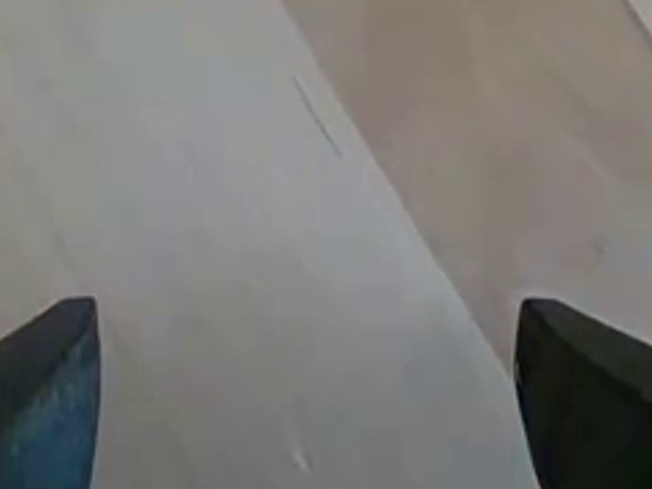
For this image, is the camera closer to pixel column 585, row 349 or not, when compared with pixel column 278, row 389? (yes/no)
yes
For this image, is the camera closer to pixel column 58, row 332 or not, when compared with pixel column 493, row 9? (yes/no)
yes
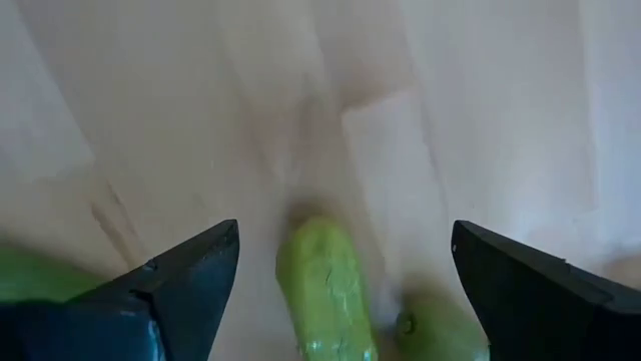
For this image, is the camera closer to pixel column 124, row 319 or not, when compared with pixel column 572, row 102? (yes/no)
yes
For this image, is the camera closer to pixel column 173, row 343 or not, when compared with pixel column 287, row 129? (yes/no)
yes
